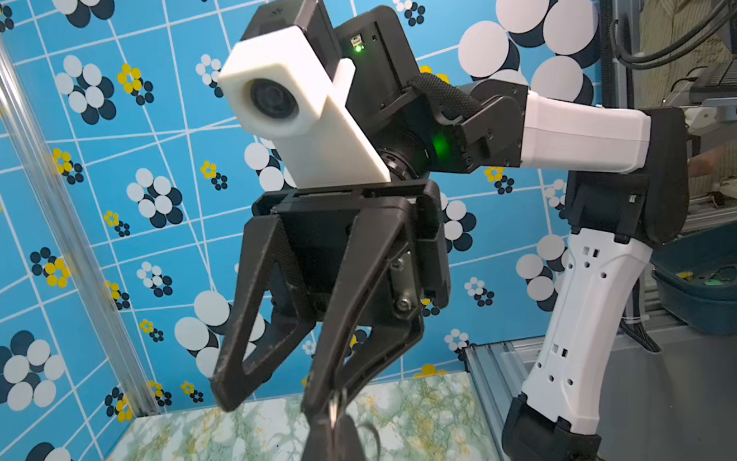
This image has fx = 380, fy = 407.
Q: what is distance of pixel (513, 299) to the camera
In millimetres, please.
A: Roughly 754 millimetres.
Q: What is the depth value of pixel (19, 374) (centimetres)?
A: Roughly 58 centimetres.
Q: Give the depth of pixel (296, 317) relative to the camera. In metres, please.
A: Roughly 0.19 metres.
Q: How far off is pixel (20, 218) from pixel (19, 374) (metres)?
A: Roughly 0.25 metres.
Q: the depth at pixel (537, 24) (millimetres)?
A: Roughly 594 millimetres.
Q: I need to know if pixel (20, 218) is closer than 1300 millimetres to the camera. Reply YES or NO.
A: YES.
